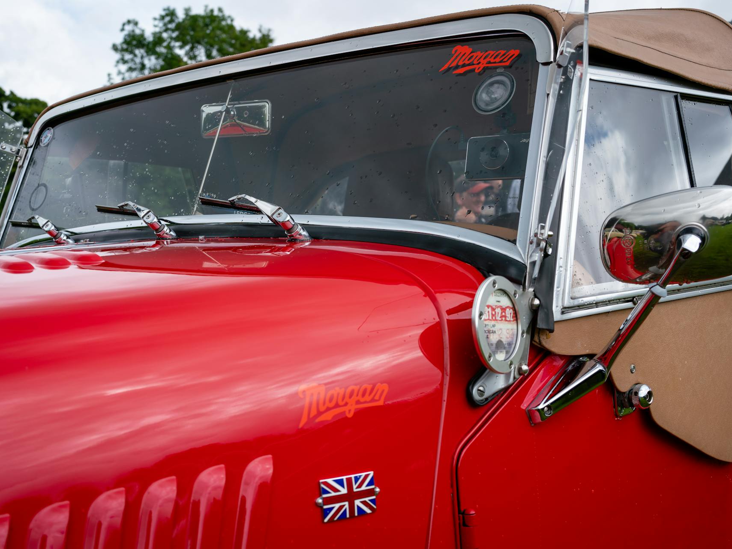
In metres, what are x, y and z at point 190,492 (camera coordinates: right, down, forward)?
(-0.26, 0.33, 1.02)

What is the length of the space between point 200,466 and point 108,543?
162 mm

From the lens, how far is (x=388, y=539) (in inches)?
47.3

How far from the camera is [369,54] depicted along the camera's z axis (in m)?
2.05

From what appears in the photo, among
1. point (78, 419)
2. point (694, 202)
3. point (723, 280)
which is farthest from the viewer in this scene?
point (723, 280)

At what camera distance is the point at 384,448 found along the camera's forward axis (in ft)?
4.02

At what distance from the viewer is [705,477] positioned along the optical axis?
194 centimetres

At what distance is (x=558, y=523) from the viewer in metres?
1.50

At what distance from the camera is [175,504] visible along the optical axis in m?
1.01

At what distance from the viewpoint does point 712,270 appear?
1409mm

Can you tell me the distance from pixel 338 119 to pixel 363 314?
92 centimetres

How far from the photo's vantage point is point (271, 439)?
3.63 feet

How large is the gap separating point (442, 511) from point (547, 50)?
1115 mm

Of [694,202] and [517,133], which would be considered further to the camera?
[517,133]

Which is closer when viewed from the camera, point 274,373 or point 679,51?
point 274,373

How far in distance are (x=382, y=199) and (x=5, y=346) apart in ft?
3.70

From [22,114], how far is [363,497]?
84.0ft

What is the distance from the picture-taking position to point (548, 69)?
1677mm

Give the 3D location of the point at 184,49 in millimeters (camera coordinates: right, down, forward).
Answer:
(-7114, -8817, 26709)

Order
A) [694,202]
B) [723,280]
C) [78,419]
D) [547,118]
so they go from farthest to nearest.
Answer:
[723,280]
[547,118]
[694,202]
[78,419]

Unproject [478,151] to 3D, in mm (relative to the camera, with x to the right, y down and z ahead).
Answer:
(285, -315, 1756)

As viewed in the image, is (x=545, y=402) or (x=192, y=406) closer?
(x=192, y=406)

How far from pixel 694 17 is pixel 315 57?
4.69ft
